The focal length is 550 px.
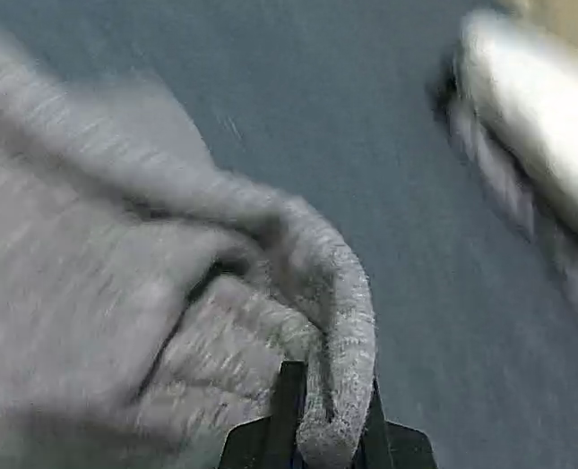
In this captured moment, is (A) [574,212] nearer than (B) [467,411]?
No

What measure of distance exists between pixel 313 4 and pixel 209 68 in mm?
209

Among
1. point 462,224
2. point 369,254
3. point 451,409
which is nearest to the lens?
point 451,409

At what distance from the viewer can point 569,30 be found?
73.3 cm

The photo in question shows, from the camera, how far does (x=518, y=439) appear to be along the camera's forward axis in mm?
317

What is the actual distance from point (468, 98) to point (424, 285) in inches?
8.78

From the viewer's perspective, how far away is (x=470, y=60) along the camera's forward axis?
0.488m

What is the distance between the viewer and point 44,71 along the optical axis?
13.58 inches

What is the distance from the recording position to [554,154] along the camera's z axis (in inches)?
16.36

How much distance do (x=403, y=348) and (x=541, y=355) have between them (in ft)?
0.416

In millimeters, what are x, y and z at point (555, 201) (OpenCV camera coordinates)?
(224, -27, 426)

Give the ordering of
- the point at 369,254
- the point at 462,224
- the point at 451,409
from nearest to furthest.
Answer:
the point at 451,409 → the point at 369,254 → the point at 462,224

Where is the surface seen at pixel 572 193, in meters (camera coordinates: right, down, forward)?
(0.228, -0.033, 0.402)

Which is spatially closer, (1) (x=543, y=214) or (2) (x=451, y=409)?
(2) (x=451, y=409)

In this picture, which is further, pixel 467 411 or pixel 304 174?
pixel 304 174

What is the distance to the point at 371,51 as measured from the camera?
0.558m

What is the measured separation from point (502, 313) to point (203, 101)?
0.895 feet

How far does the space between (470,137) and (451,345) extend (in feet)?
0.785

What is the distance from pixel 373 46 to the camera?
0.563 m

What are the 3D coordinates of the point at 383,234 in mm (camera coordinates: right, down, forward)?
(68, 0, 390)

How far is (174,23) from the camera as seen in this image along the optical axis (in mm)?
445

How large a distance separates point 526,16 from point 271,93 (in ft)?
1.918

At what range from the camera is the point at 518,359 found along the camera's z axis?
0.364 meters
